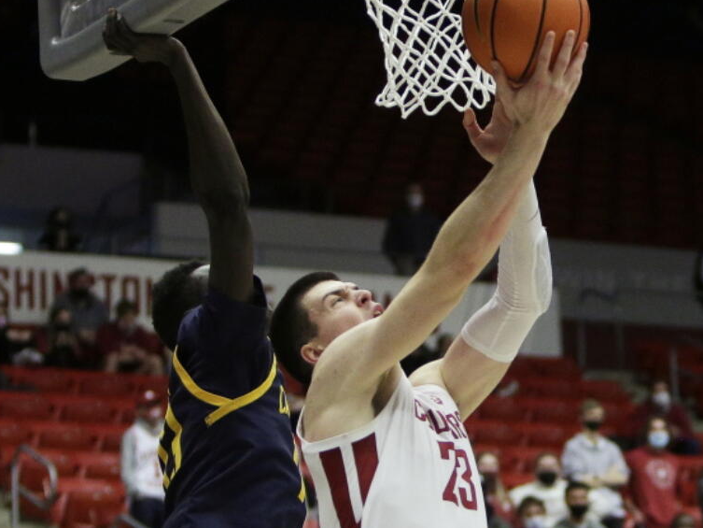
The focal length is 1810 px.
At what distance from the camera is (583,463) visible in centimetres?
1242

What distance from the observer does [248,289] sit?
358 cm

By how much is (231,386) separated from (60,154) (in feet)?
54.0

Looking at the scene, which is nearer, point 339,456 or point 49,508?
point 339,456

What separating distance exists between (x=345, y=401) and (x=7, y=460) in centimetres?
889

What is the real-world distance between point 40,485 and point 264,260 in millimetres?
6210

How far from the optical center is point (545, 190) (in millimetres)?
20347

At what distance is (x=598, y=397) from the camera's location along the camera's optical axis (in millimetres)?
15900

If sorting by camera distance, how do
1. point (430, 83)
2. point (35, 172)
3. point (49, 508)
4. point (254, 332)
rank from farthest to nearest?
point (35, 172), point (49, 508), point (430, 83), point (254, 332)

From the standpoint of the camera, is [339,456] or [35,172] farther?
[35,172]

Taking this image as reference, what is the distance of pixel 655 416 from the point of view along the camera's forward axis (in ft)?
46.3

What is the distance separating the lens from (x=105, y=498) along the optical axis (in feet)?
38.2

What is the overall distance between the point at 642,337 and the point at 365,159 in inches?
144

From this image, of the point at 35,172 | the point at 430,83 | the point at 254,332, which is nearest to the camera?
the point at 254,332

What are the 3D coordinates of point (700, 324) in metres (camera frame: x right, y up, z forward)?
(3.87, -0.67, 20.10)

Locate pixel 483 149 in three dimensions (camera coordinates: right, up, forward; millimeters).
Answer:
(274, 237, 3764)

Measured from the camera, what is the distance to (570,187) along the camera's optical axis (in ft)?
68.2

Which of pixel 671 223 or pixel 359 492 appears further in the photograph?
pixel 671 223

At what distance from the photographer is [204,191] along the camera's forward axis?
3587mm

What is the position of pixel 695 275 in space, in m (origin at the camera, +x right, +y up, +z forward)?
(3.54, -0.11, 18.61)

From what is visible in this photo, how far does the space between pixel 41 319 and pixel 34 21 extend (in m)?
5.70

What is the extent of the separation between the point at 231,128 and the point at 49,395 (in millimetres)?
7007

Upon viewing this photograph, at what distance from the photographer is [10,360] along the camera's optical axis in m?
14.3
